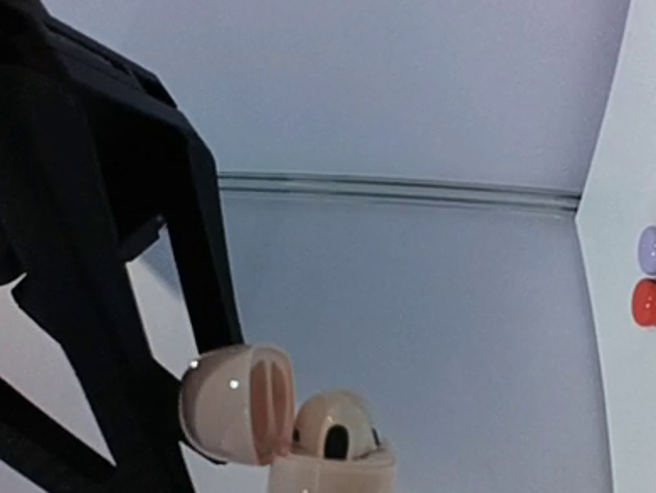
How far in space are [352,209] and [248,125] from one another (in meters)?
0.216

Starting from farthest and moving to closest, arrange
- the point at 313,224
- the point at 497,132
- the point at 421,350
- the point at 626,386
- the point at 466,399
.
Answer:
the point at 313,224 → the point at 497,132 → the point at 421,350 → the point at 466,399 → the point at 626,386

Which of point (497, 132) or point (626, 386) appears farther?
point (497, 132)

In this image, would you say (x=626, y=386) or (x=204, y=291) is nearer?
(x=204, y=291)

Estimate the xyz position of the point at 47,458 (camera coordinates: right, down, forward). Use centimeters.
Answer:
(-4.9, 3.7, 8.8)

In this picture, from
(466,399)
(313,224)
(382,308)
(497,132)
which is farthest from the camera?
(313,224)

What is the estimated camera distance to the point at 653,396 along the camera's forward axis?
1.620 feet

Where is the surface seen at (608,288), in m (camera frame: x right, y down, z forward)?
(0.357, 0.049, 0.672)

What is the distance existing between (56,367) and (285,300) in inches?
13.38

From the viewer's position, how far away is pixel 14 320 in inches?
31.28

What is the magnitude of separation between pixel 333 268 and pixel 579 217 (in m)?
0.386

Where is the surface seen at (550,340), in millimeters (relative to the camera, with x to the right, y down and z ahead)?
(297, 122, 718)

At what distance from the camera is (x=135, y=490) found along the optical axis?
0.291 feet

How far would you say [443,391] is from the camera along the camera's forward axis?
26.80 inches

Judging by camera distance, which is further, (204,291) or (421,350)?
(421,350)

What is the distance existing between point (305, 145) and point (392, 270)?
0.252 meters

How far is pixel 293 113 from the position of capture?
34.48 inches

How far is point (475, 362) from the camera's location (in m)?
0.706

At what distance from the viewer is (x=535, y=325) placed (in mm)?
739

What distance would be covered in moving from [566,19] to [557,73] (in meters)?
0.086

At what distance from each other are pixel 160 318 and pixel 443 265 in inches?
16.38

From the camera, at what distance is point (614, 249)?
25.78 inches

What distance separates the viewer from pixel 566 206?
88.5 cm
